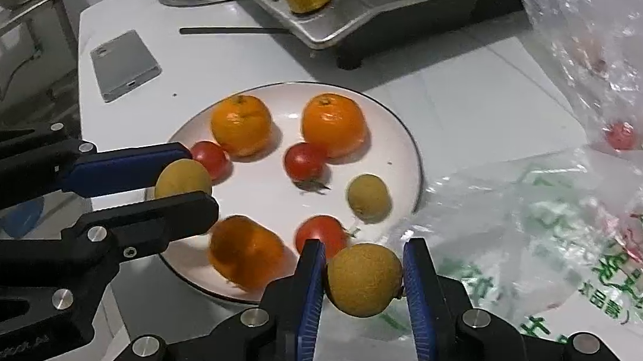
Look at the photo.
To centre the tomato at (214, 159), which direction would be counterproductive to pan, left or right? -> right
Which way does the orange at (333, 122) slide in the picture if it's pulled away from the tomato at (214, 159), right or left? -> right
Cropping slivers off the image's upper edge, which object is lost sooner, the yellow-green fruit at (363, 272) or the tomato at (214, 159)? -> the tomato
